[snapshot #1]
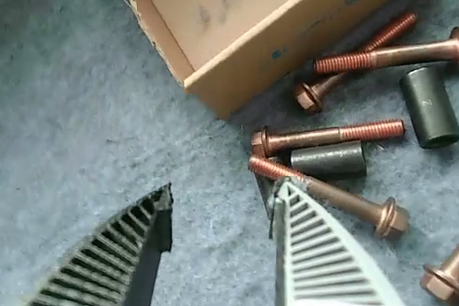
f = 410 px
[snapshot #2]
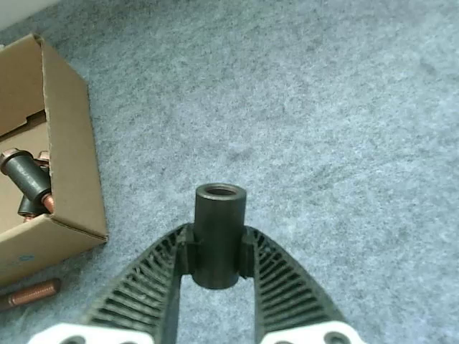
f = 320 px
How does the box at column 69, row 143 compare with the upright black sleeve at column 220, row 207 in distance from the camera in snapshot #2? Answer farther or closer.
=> farther
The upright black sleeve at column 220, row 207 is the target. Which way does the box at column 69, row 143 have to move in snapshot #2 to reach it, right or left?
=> right
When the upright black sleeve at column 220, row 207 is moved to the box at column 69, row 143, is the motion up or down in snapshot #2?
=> up
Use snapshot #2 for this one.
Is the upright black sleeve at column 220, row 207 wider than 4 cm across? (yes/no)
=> no
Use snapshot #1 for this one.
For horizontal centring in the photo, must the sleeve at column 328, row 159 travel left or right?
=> left
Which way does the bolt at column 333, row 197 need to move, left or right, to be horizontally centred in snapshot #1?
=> left
